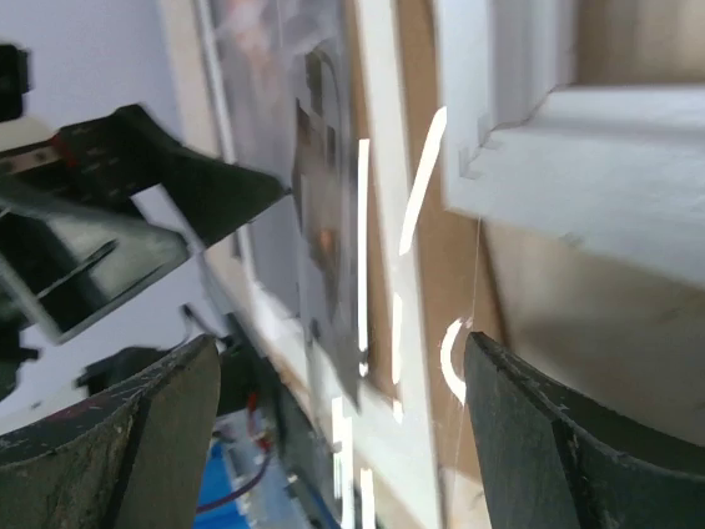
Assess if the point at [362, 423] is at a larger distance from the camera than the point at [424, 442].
Yep.
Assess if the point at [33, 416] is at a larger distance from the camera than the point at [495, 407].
Yep.
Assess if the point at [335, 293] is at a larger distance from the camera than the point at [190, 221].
Nope.
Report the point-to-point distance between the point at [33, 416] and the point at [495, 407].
Approx. 46.4cm.
